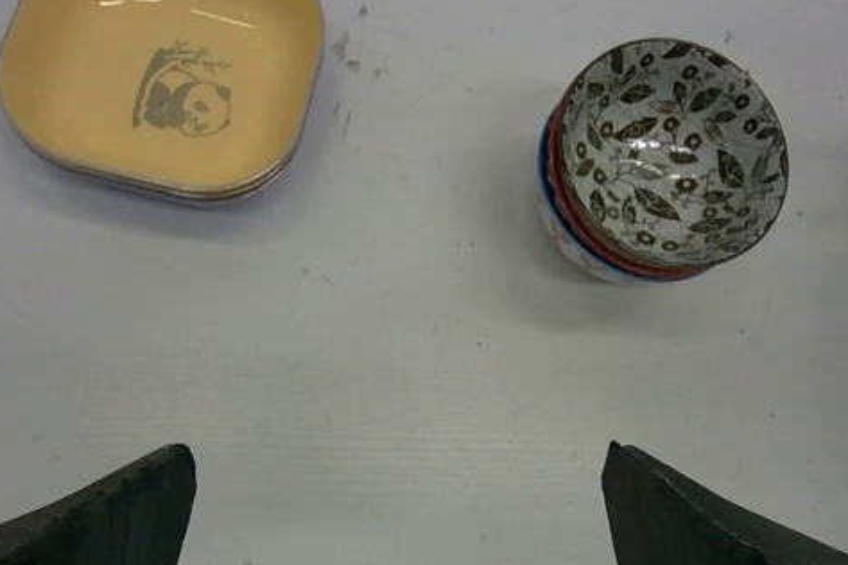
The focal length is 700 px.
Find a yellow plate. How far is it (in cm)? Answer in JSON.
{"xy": [158, 65], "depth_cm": 36.9}
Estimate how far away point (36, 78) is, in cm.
33.6
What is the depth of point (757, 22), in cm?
47.3
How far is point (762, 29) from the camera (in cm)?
47.2
